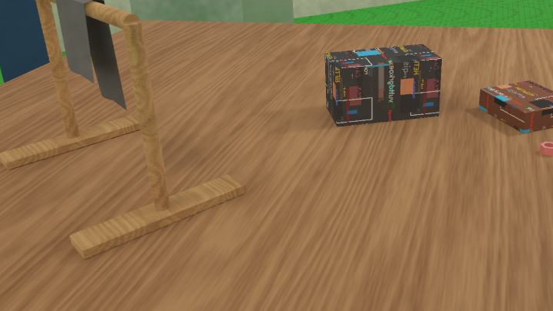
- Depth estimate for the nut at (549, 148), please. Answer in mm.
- 610 mm.
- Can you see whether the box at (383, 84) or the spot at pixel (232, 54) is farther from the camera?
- The spot at pixel (232, 54).
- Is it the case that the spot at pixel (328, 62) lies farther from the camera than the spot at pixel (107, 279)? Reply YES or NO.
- YES.
